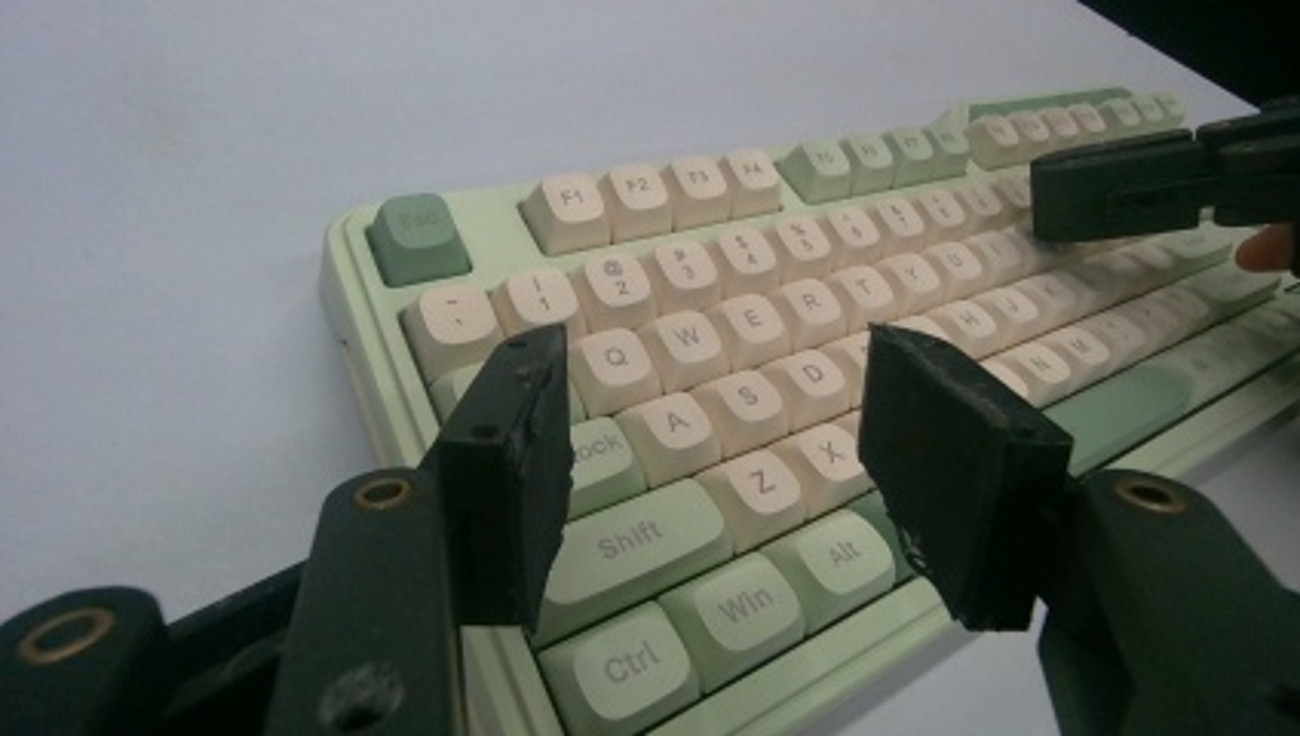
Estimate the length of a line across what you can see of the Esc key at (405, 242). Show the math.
Actual size ~ 1.9 cm
Endpoints: (372, 254), (454, 227)
Apparent size = sqrt((454 - 372)**2 + (254 - 227)**2) = 86 px
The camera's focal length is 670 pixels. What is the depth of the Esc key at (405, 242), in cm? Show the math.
Depth = focal length * actual size / apparent size = 670 * 1.9 / 86 = 14.8 cm
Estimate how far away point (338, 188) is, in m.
0.205
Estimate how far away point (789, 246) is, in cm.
17.3
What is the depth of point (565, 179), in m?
0.164
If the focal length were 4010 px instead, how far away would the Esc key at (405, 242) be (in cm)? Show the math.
Depth = focal length * actual size / apparent size = 4010 * 1.9 / 86 = 88.6 cm
